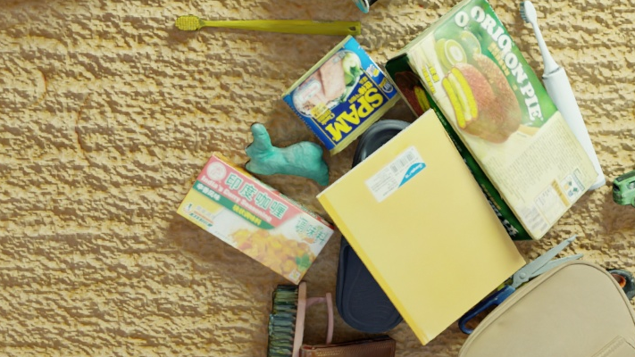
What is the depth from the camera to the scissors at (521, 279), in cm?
93.4
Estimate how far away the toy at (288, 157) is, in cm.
87.6
